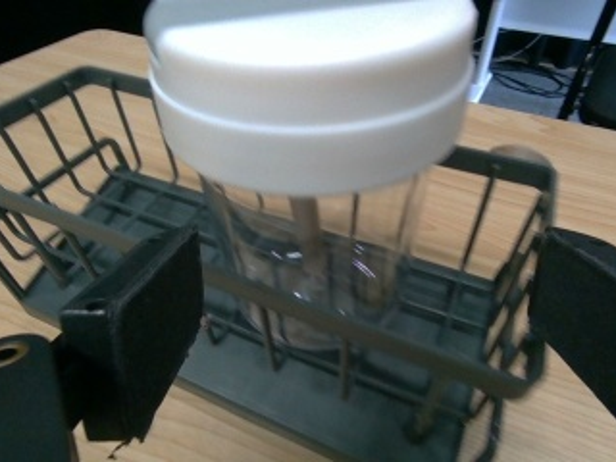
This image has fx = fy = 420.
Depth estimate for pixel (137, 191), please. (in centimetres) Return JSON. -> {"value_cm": 24.5}
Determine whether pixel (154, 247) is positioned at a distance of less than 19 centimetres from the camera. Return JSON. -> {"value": true}
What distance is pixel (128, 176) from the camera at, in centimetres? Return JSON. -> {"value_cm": 24.7}
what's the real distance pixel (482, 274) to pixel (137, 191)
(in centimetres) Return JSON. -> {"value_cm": 20.7}
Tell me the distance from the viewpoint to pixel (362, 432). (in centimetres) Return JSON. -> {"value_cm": 16.7}
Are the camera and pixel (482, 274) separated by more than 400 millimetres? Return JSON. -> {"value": false}
